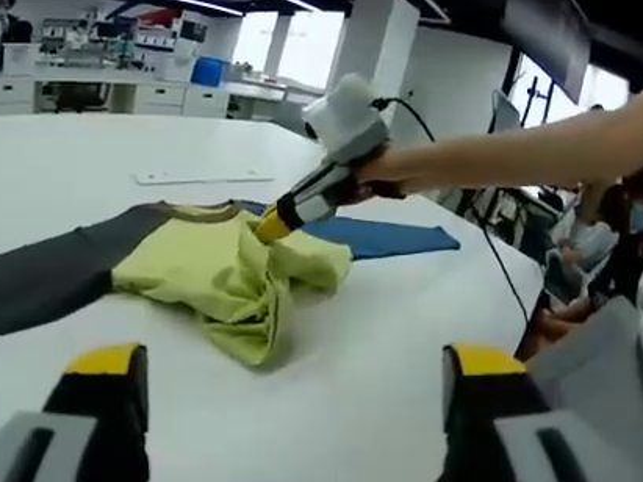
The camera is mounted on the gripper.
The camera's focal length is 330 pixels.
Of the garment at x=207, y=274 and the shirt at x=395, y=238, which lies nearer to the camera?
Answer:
The garment is closest.
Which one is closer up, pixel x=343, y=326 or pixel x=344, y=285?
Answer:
pixel x=343, y=326
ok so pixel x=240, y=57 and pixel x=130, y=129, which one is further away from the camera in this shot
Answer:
The farther one is pixel x=240, y=57.
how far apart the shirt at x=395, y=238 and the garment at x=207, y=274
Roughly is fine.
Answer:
Roughly 40 cm.
